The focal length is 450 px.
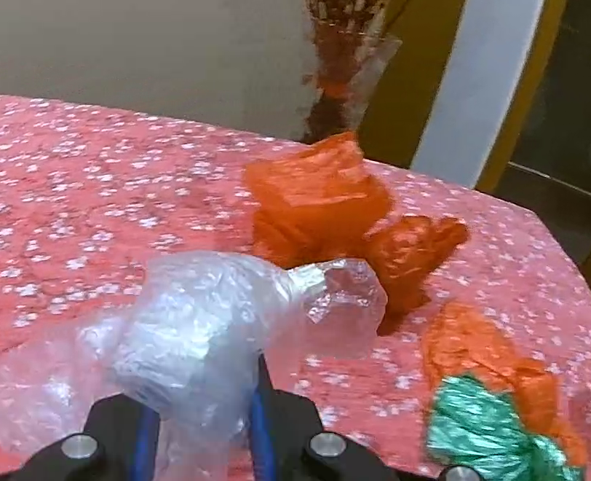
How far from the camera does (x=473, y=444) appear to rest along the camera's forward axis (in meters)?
0.220

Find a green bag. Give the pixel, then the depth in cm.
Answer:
[505, 447], 21.8 cm

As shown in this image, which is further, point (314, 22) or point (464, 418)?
point (314, 22)

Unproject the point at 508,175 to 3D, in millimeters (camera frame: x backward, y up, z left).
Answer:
(-1418, 223, -749)

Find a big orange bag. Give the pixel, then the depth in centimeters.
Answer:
[316,208], 25.9 centimeters

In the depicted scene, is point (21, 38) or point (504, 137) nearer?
point (21, 38)

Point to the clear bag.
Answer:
[198, 338]

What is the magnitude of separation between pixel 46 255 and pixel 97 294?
50mm

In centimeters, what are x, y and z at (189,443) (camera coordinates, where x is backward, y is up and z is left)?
(-10.0, -5.0, 2.4)

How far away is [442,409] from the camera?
240mm

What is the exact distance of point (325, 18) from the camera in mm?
512

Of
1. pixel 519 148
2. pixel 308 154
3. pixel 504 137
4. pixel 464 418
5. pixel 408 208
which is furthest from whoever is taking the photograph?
pixel 519 148

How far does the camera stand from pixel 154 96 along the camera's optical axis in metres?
0.897

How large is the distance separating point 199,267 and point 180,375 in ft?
0.119

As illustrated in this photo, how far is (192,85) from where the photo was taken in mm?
894

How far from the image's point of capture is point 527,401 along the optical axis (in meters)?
0.243

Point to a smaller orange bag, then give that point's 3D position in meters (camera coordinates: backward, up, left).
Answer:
(489, 360), at (-0.267, -0.075, -0.130)

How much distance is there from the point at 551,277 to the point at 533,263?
2.6cm

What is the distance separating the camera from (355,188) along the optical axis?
0.853ft

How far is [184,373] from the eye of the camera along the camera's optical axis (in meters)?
0.097

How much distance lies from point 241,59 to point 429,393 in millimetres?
794
